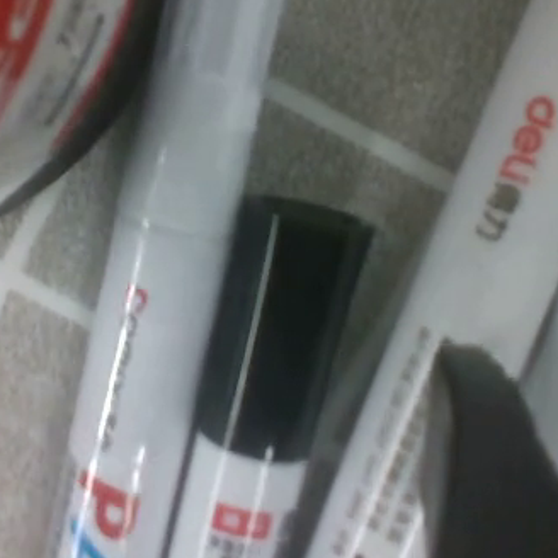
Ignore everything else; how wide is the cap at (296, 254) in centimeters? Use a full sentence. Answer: The breadth of the cap at (296, 254) is about 1.5 centimetres.
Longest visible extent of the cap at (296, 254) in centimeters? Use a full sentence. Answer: The true length of the cap at (296, 254), not its pixel size, is 3.1 centimetres.
